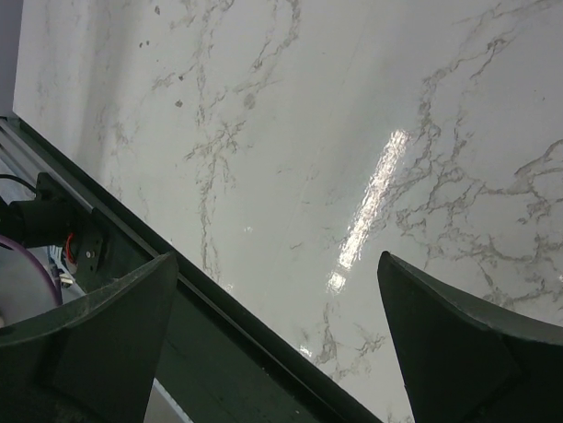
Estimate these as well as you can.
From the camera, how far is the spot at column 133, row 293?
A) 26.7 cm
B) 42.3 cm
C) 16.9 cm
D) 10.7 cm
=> D
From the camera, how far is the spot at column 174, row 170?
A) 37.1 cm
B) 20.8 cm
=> A
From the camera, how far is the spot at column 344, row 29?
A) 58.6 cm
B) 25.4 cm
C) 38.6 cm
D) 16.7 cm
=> B
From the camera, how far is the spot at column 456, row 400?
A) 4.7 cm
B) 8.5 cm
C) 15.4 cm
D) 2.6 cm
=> B
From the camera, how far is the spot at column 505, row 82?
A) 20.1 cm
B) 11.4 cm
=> A
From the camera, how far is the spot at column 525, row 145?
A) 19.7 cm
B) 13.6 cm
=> A
